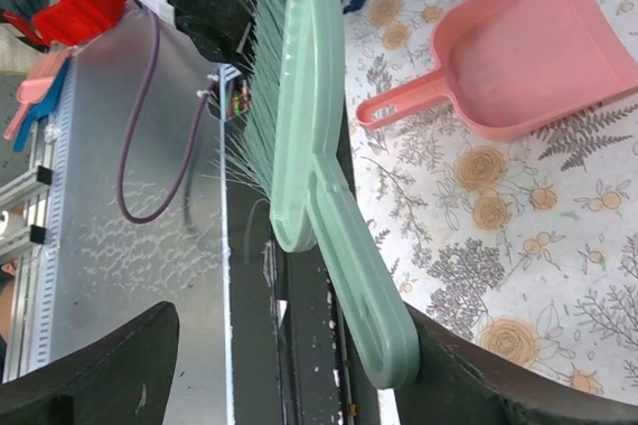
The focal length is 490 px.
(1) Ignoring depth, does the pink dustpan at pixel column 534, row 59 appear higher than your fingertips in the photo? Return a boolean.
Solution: True.
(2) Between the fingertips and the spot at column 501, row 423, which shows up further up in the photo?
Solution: The fingertips are further up in the photo.
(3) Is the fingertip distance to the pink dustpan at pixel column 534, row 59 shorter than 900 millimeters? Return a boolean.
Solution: True
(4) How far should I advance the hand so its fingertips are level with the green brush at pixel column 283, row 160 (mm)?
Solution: Something like 58 millimeters.
